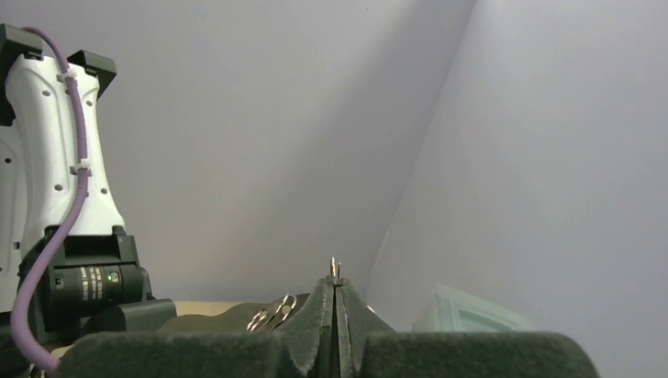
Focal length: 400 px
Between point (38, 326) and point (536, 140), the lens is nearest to point (38, 326).
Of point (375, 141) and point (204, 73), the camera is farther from point (375, 141).
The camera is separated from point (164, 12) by 67.7 cm.
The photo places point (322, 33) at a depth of 83.3 cm.
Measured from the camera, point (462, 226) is 91.7 cm away.
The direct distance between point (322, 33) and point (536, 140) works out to 49.3 cm.
